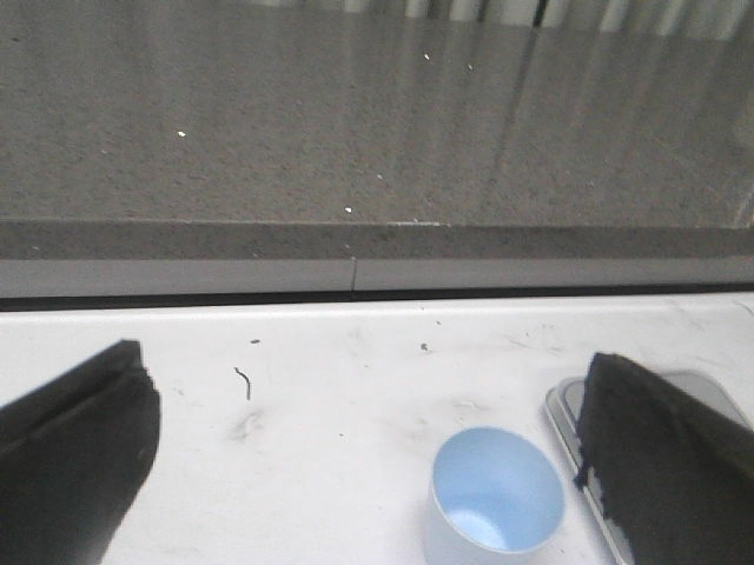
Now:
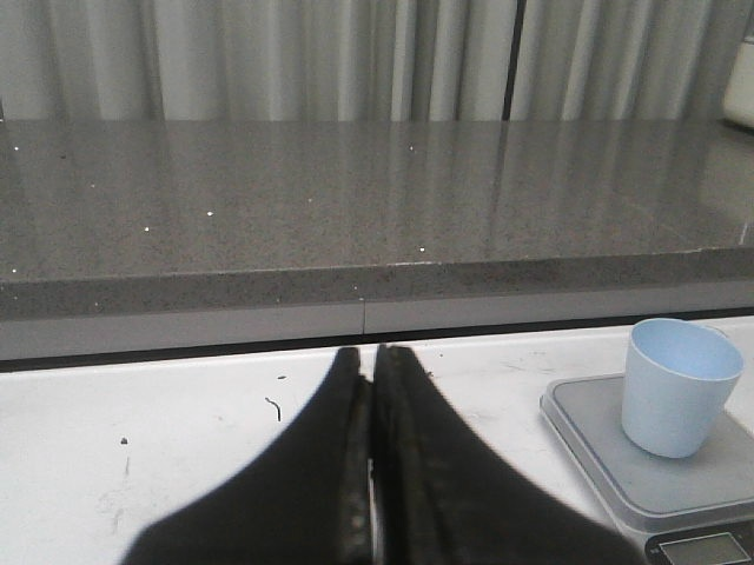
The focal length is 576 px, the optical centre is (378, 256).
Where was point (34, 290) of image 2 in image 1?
out of view
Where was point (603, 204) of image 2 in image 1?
[642, 153]
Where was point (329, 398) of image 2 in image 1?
on the gripper
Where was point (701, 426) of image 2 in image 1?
hidden
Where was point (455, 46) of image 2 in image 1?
out of view
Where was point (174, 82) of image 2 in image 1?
out of view
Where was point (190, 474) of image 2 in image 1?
hidden
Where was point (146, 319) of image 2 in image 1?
[100, 266]
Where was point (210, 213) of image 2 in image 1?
[182, 133]
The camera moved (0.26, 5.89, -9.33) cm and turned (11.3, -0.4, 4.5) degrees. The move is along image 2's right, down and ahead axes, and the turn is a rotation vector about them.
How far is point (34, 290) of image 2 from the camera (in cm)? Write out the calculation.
In image 1: out of view, so can't triangulate
Depth ≈ 53.2 cm
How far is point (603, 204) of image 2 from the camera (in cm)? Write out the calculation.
In image 1: (642, 153)
Lens distortion: small
With the camera's turn undone = (642, 153) rotated by (-11.3, 0.4, -4.5) degrees = (638, 247)
Parallax in y = 247 - 204 = 43 px
Pixels from centre = 247 - 256 = -9 px
Depth = (focal length * move down - pixels from centre * move ahead) / parallax = (576 * 5.89 - (-9) * (-9.33)) / 43 = (3392.64 - 83.97) / 43 = 3308.67 / 43 = 76.9 cm
